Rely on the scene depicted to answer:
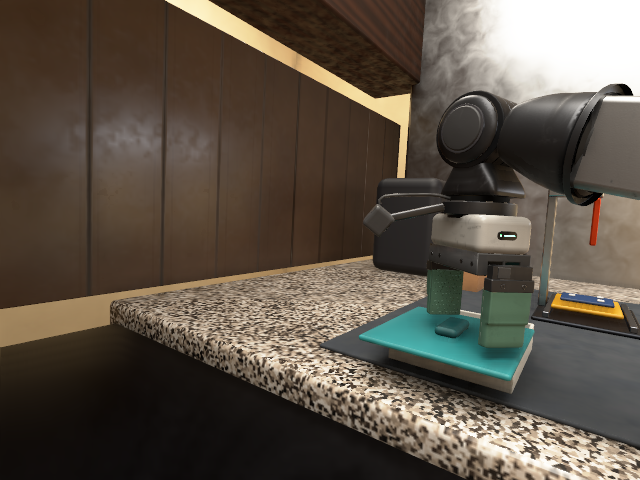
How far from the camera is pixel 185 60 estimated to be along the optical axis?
2.363 ft

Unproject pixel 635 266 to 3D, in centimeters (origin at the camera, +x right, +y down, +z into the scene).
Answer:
(88.0, 7.4, 103.6)

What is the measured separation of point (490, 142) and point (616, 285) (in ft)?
3.395

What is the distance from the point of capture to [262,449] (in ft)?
1.044

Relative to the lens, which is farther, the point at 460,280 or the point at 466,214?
the point at 460,280

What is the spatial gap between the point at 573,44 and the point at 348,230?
0.869 m

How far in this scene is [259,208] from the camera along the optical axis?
0.917 meters

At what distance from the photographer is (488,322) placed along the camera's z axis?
1.045ft

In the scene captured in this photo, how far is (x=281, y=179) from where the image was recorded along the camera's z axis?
0.973 meters

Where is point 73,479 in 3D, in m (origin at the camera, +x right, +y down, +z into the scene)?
(-0.181, 0.176, 0.273)

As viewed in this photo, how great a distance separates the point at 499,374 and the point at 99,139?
0.653 m

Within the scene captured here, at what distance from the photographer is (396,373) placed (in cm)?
40.5

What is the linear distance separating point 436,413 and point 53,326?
1999mm

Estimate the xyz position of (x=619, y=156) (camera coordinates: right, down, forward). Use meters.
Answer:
(0.203, -0.057, 0.252)

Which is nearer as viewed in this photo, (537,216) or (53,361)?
(53,361)

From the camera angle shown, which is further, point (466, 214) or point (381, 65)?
point (381, 65)

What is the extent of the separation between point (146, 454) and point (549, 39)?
4.671ft

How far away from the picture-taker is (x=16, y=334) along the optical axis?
164.8 cm

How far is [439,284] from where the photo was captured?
42.5 centimetres

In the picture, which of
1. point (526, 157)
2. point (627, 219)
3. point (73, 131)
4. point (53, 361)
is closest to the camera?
point (526, 157)

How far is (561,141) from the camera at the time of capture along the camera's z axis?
0.900 ft

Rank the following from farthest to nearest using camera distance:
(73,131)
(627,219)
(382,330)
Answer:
1. (627,219)
2. (73,131)
3. (382,330)

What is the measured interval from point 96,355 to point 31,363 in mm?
69
